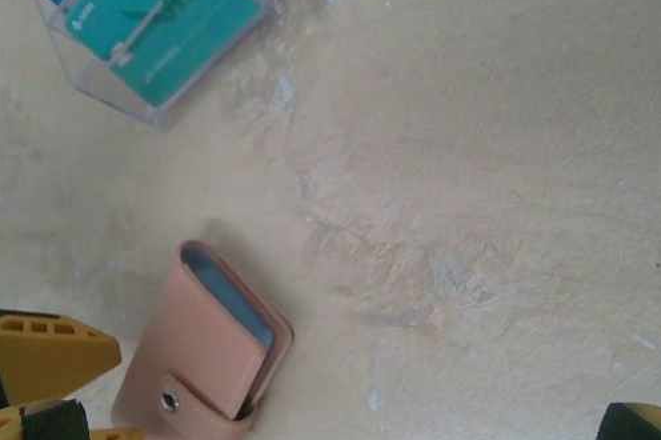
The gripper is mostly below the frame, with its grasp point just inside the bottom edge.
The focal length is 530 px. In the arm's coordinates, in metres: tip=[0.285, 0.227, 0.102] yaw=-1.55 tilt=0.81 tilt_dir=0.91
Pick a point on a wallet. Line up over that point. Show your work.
Wallet: pixel (212, 347)
Going straight down, the gripper lands at: (523, 346)
Error right in the image ≈ -0.123 m
Error up in the image ≈ -0.012 m
Image right, in the arm's axes = (cos(yaw), sin(yaw)) = (cos(-1.55), sin(-1.55)) = (0.021, -1.000)
Image up, in the arm's axes = (-sin(yaw), cos(yaw)) = (1.000, 0.021)
Move = error right * image right + error up * image up = -0.123 * (0.021, -1.000) + (-0.012) * (1.000, 0.021) = (-0.015, 0.123) m
Target = tip + move = (0.285, 0.227) + (-0.015, 0.123) = (0.270, 0.350) m
Distance to move = sqrt((-0.015)^2 + 0.123^2) = 0.124 m
Lined up already (within 0.02 m)? 0.124 >= 0.02, so no
